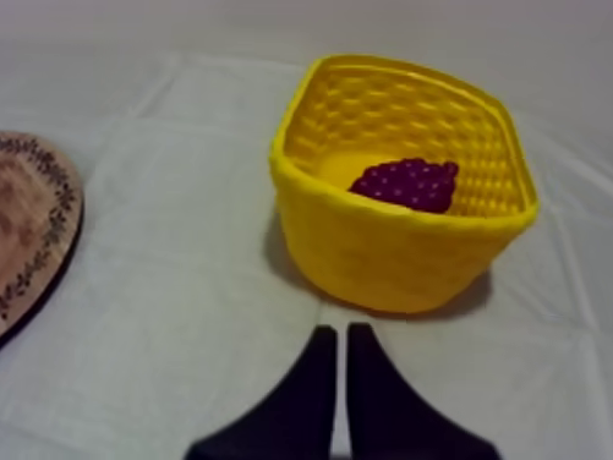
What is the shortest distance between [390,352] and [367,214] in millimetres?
110

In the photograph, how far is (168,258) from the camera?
351 millimetres

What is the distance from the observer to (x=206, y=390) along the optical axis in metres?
0.279

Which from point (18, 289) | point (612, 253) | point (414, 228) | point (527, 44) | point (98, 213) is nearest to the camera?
point (414, 228)

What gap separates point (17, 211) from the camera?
1.189 ft

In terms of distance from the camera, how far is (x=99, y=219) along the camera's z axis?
37.1 cm

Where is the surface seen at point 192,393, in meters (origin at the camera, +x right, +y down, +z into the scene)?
(-0.072, 0.100, 0.276)

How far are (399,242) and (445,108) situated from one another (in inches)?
8.18

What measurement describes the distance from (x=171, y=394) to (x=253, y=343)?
0.066 meters

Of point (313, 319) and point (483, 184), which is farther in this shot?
point (483, 184)

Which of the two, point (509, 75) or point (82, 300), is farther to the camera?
point (509, 75)

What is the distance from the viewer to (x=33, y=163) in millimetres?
401

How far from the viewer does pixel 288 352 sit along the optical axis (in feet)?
1.006

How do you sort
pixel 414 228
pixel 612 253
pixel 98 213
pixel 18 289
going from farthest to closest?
1. pixel 612 253
2. pixel 98 213
3. pixel 18 289
4. pixel 414 228

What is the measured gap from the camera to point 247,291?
1.111ft

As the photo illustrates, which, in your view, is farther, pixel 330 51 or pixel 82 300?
pixel 330 51

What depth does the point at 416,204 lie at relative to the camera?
365 millimetres

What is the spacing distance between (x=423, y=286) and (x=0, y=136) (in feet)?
1.471

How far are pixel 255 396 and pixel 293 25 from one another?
47.7 centimetres

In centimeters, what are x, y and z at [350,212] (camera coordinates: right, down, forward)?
(2.4, -1.0, 26.4)

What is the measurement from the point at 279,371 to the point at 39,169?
29.4 centimetres

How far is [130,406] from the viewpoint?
0.263m

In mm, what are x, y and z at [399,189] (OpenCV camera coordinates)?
(73, -32, 368)
